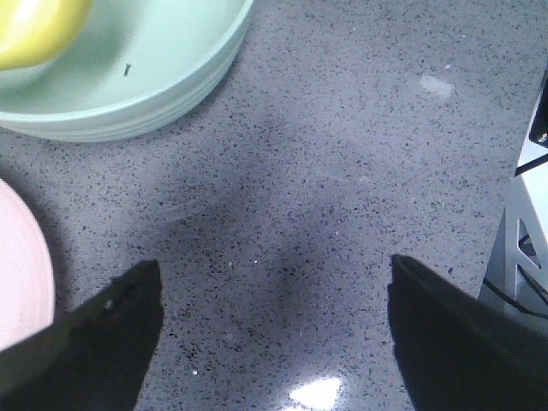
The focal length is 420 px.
In the gripper frame, what is the left/right and up/down move toward the bowl at (145, 59)?
Left by 8.5 centimetres, then up by 5.3 centimetres
How far in the gripper's pointing direction does the plate at (27, 294) lie beyond the fingertips?
10.2 centimetres
how far ahead along the gripper direction is the bowl at (145, 59)
20.8 centimetres
Lateral shift needed to align the end effector with the plate at (27, 294)?
Left by 13.3 centimetres
